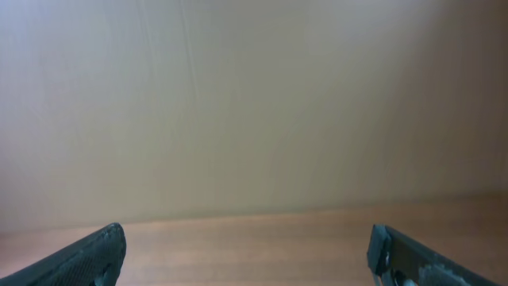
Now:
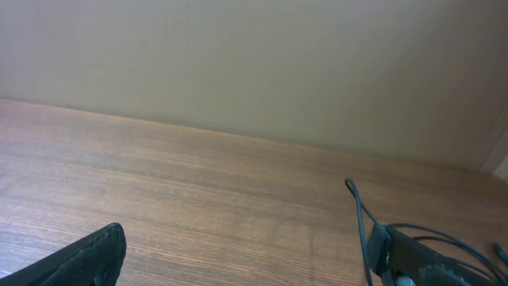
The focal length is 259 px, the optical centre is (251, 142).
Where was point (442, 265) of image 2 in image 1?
on the gripper
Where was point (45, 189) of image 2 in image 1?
out of view
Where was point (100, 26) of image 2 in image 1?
[131, 152]
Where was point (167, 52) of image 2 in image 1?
[188, 158]
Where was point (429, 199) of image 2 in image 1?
[467, 242]
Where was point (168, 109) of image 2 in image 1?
[199, 205]
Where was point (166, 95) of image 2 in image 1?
[194, 194]
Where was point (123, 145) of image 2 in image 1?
[168, 253]
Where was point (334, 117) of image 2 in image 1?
[349, 176]
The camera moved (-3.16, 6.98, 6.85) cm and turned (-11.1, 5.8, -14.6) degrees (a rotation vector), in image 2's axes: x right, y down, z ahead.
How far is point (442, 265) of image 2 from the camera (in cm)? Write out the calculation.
Same point in image 1: it moves with the camera, so can't triangulate
Estimated depth ≈ 6.4 cm
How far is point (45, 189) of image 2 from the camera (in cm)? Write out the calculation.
Same point in image 1: out of view, so can't triangulate
Estimated depth ≈ 37.8 cm
